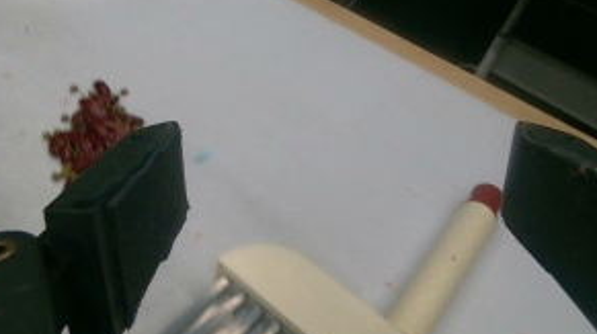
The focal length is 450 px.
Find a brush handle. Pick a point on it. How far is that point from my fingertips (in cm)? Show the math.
Where the fingertips would meet: at (344, 161), depth ≈ 11.2 cm
Brush handle: at (423, 304), depth ≈ 22.6 cm
Ahead = object depth − fingertip depth = 22.6 − 11.2 = 11.4 cm
Right of the fingertips ≈ 4.9 cm
Down from the fingertips ≈ 8.0 cm
Distance = √(ahead² + right² + down²) = √(11.4² + 4.9² + 8.0²) = 14.8 cm
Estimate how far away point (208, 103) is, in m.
0.316
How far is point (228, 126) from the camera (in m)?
0.302
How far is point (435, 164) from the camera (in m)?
0.332
